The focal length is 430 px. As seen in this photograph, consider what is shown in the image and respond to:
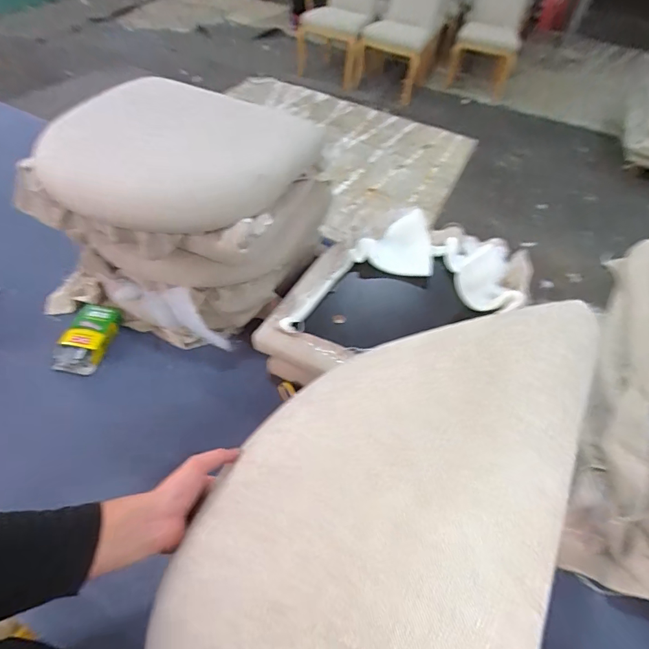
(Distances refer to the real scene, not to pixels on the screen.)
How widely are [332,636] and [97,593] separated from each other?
490 mm

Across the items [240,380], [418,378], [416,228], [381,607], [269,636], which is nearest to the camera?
[381,607]

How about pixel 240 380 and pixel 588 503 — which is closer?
pixel 588 503

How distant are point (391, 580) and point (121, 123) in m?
0.976

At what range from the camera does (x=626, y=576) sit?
0.614m

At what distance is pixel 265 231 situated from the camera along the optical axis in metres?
0.713

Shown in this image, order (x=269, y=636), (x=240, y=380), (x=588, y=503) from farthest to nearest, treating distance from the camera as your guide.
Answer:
1. (x=240, y=380)
2. (x=588, y=503)
3. (x=269, y=636)

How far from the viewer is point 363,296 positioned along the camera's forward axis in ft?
2.853

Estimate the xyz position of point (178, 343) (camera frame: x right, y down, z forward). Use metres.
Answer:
(-0.311, 0.042, 0.908)

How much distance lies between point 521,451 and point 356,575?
0.462 ft

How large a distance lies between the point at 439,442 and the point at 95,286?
2.950ft

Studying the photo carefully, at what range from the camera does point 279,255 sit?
0.887 m

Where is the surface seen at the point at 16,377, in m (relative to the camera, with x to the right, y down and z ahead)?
(-0.600, 0.103, 0.825)

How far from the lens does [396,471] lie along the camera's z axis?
34.1 centimetres

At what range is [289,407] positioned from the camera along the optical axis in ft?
2.009

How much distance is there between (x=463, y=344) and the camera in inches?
16.56

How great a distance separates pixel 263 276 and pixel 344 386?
388 mm

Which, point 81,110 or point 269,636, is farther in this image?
point 81,110

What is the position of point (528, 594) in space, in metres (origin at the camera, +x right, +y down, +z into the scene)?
(0.118, 0.156, 0.247)

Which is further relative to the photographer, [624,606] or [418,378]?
[624,606]

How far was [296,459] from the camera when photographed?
1.530 feet

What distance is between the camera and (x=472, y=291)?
2.852 ft

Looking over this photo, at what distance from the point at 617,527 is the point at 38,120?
1.905 meters
